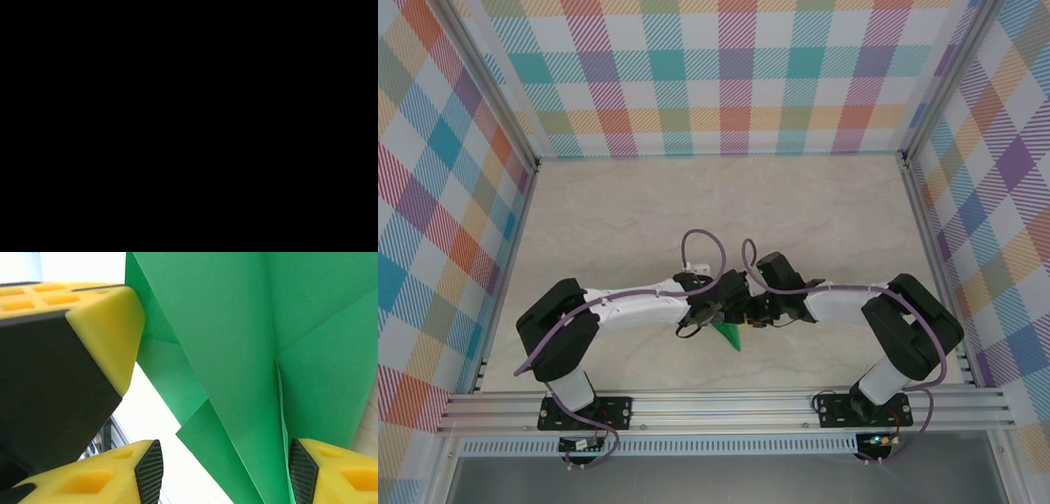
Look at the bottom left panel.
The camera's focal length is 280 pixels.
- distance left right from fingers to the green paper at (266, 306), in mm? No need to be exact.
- 16 mm right
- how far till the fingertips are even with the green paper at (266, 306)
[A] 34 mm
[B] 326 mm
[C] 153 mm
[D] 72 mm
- [A] 34 mm
